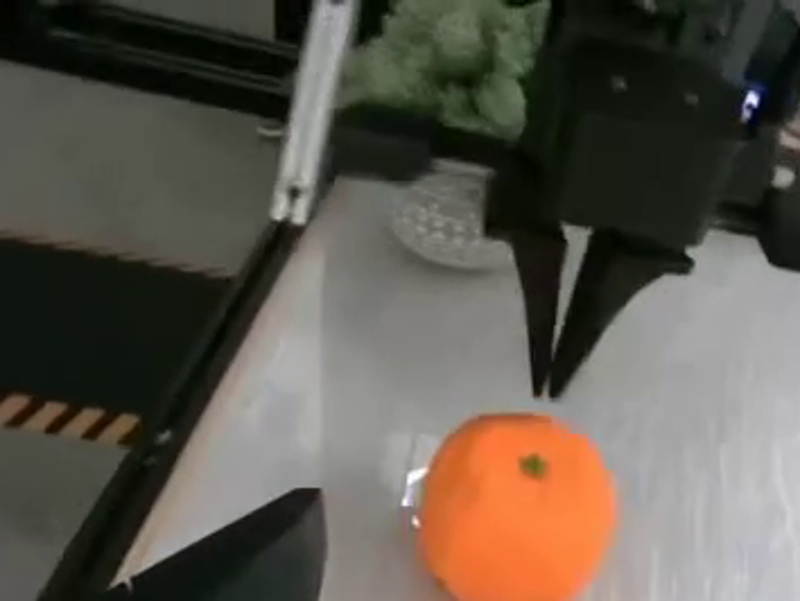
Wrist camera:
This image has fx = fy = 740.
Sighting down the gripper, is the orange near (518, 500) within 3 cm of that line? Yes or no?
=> no
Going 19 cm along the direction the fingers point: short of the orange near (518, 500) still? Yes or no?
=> no
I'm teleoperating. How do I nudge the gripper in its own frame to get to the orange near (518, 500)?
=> 0.8 cm left / 6.2 cm down / 12.2 cm forward
